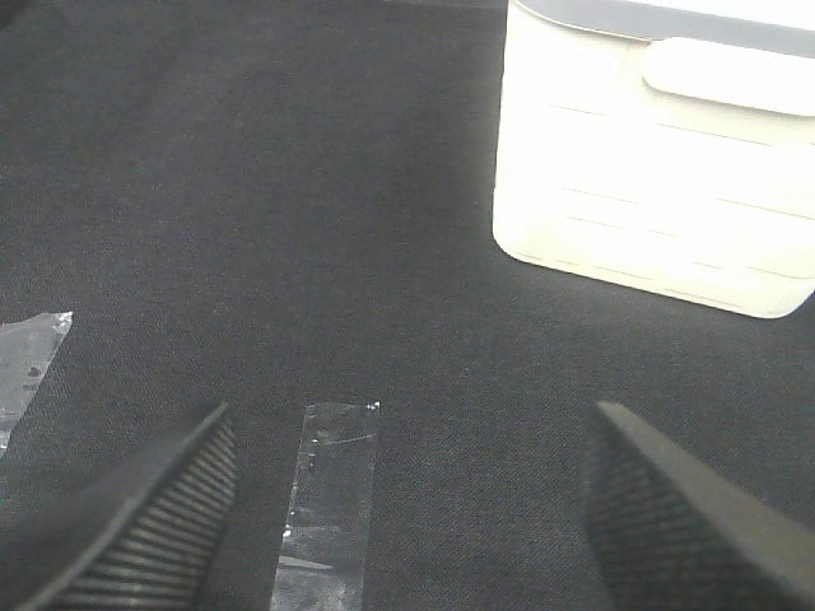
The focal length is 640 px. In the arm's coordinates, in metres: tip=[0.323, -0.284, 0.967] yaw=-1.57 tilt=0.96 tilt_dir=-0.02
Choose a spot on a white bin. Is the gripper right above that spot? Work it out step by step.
White bin: at (650, 167)
Going straight down, the gripper lands: below the picture
Error right in the picture ≈ 0.141 m
Error up in the picture ≈ 0.205 m
Picture right, in the arm's axes = (cos(yaw), sin(yaw)) = (cos(-1.57), sin(-1.57)) = (0.001, -1.000)
Picture up, in the arm's axes = (-sin(yaw), cos(yaw)) = (1.000, 0.001)
Move = error right × picture right + error up × picture up = 0.141 × (0.001, -1.000) + 0.205 × (1.000, 0.001) = (0.205, -0.141) m
Target = tip + move = (0.323, -0.284) + (0.205, -0.141) = (0.528, -0.425) m
Length of the move = √(0.205² + (-0.141)²) = 0.249 m
Lined up (within 0.02 m)? 0.249 ≥ 0.02, so no
